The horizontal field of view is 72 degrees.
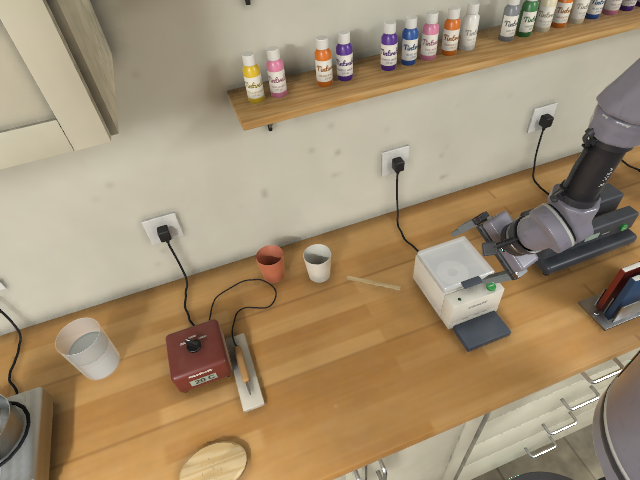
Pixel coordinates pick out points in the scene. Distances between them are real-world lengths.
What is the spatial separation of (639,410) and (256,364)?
29.77 inches

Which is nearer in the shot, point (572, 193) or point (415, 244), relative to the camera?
point (572, 193)

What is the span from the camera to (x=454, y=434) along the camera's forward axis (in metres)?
1.111

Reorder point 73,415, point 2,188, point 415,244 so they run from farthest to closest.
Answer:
point 415,244
point 73,415
point 2,188

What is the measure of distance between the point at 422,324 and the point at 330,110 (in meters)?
0.581

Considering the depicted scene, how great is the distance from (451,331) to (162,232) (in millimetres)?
761

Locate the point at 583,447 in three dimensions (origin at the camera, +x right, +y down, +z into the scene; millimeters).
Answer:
(1014, 798, 1703)

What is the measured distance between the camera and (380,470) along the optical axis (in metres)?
1.072

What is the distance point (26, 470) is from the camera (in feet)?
2.869

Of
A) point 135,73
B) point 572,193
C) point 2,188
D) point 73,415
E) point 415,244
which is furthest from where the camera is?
point 415,244

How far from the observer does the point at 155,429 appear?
983 mm

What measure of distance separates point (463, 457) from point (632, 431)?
0.708 metres

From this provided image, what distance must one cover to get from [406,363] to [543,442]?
0.892 metres

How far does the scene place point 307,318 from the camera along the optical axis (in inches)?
45.51

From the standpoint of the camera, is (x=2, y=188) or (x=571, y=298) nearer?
(x=2, y=188)

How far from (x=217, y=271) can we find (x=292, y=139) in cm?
45.4

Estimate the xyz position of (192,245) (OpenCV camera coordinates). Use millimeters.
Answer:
(-351, 15, 1218)

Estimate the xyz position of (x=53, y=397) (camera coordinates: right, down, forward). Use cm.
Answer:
(-63.4, 37.5, 105.4)

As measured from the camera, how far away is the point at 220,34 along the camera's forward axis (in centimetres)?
87.9

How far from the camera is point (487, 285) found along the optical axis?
1.054 meters

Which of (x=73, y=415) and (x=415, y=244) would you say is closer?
(x=73, y=415)

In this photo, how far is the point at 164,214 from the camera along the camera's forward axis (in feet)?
3.652

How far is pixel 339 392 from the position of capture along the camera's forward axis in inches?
39.80
